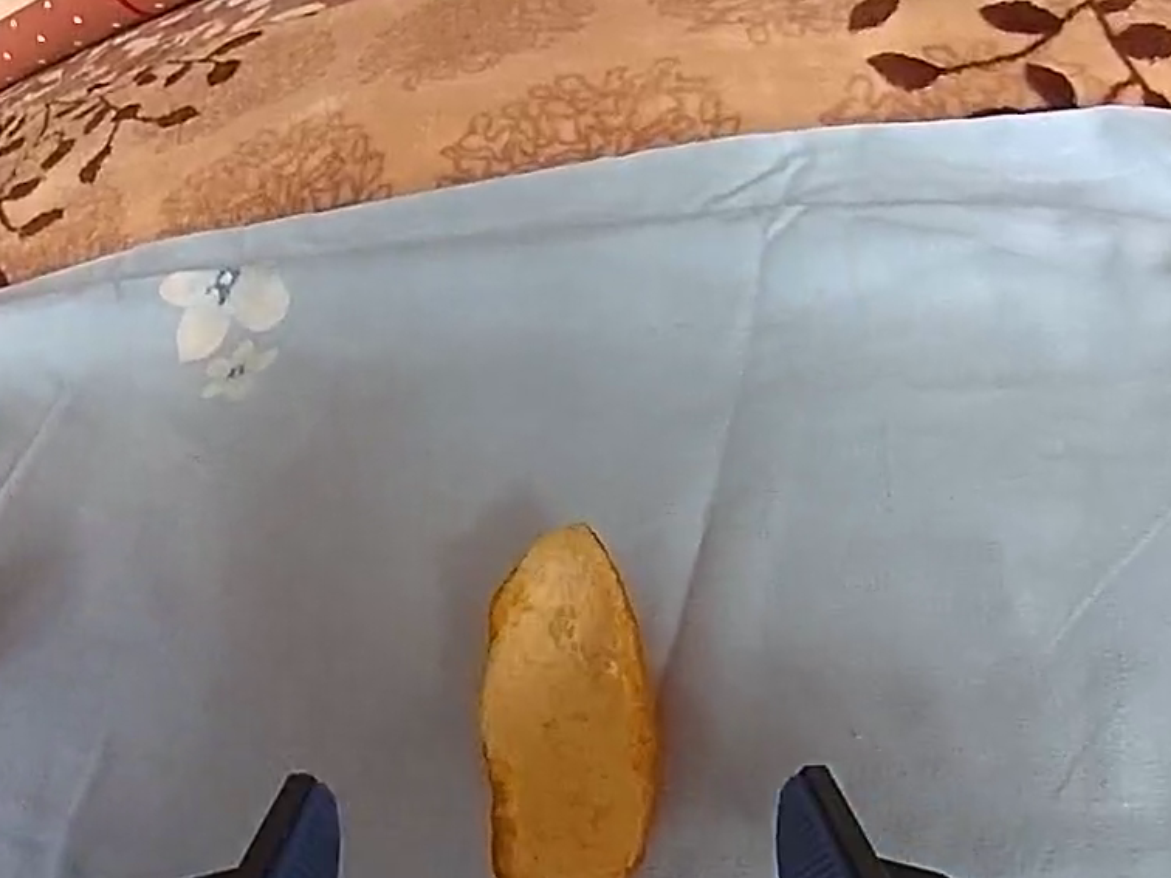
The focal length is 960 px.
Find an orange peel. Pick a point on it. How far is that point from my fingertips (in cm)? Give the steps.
Where the fingertips would meet: pixel (571, 815), depth ≈ 12.9 cm
Orange peel: pixel (569, 740), depth ≈ 13.5 cm
Ahead = object depth - fingertip depth = 13.5 - 12.9 = 0.6 cm
Right of the fingertips ≈ 0.0 cm
Down from the fingertips ≈ -1.0 cm
Total distance = √(ahead² + right² + down²) = √(0.6² + 0.0² + (-1.0)²) = 1.2 cm
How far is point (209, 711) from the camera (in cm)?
17.4
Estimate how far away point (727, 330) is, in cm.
19.9
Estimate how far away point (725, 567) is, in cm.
16.5
